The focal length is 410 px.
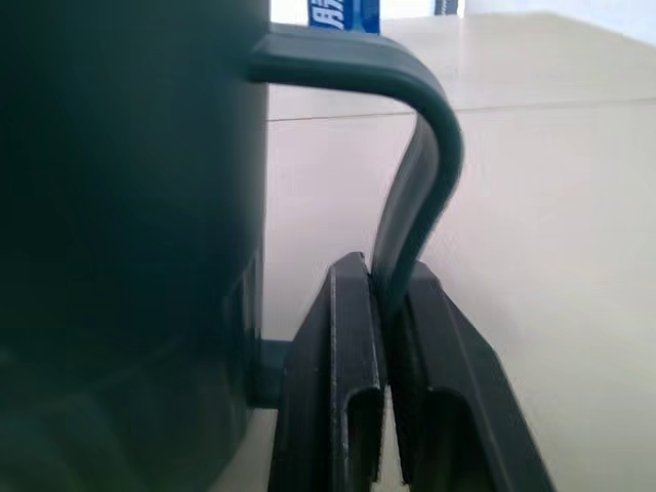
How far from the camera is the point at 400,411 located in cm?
6.6

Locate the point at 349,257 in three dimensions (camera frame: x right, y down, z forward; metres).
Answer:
(0.005, 0.002, 0.083)

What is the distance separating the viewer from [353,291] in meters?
0.071

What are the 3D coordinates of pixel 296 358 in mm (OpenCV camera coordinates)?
(-4, 18, 63)

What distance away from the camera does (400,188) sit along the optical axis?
7.1cm

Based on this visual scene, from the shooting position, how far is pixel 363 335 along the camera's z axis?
6.3 cm

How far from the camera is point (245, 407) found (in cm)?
8.8

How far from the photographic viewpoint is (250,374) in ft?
0.284

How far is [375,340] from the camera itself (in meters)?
0.062

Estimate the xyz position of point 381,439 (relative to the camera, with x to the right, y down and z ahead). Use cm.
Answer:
(0.9, 3.0, 6.2)

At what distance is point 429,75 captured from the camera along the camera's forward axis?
0.061 meters

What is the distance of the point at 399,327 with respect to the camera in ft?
0.221

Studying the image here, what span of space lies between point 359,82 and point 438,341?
40 millimetres

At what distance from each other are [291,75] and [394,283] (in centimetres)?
3.7
